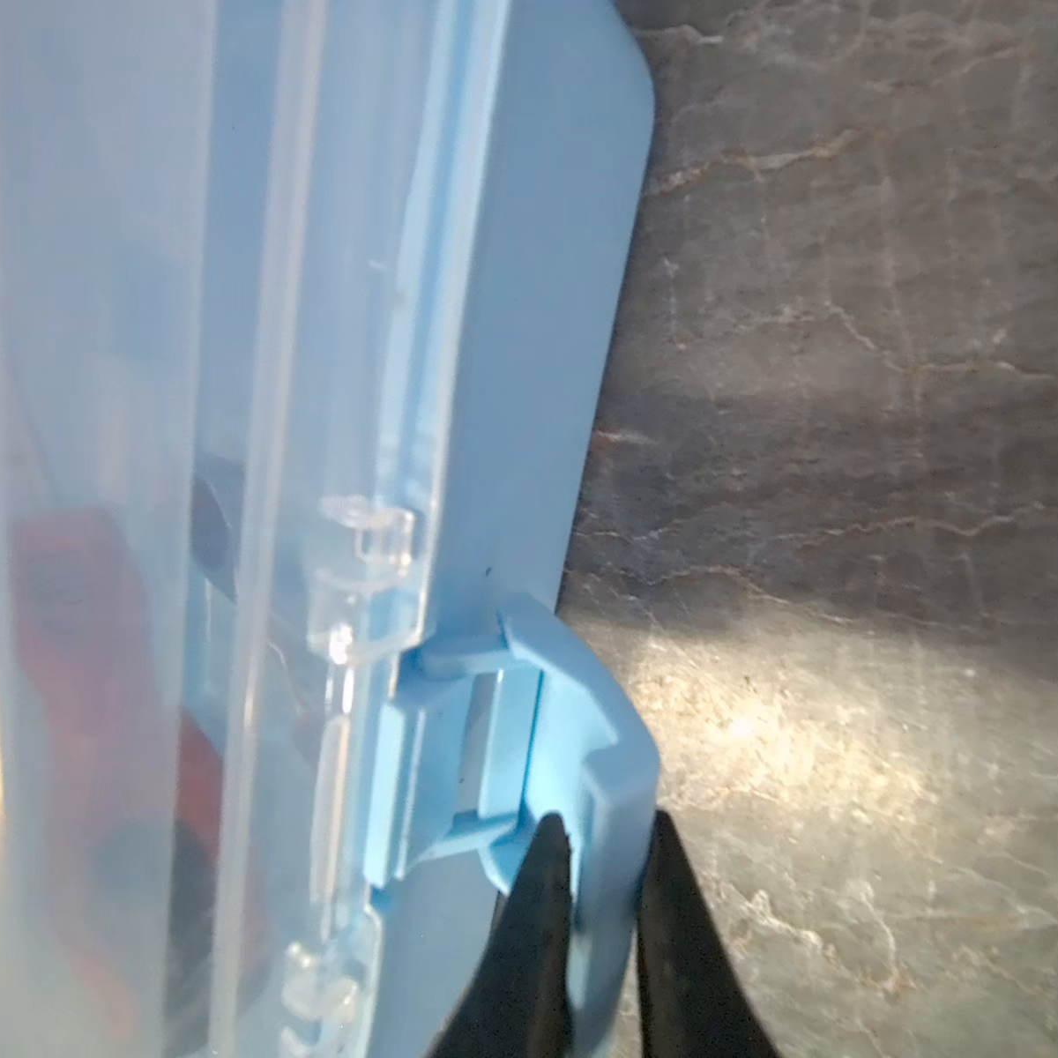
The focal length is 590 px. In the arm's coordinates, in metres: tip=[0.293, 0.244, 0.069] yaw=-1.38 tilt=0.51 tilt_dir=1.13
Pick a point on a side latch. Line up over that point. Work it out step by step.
Side latch: pixel (571, 716)
Where the gripper would land: (691, 698)
Error right in the image ≈ -0.003 m
Error up in the image ≈ 0.023 m, after correcting for the viewing angle (in raw pixels, the point is below the landing spot)
Image right, in the arm's axes = (cos(yaw), sin(yaw)) = (cos(-1.38), sin(-1.38)) = (0.190, -0.982)
Image up, in the arm's axes = (-sin(yaw), cos(yaw)) = (0.982, 0.190)
Move = error right · image right + error up · image up = -0.003 · (0.190, -0.982) + 0.023 · (0.982, 0.190) = (0.022, 0.007) m
New position = tip + move = (0.293, 0.244) + (0.022, 0.007) = (0.315, 0.251) m
Distance to move = √(0.022² + 0.007²) = 0.023 m
Lined up already (within 0.02 m)? 0.023 ≥ 0.02, so no
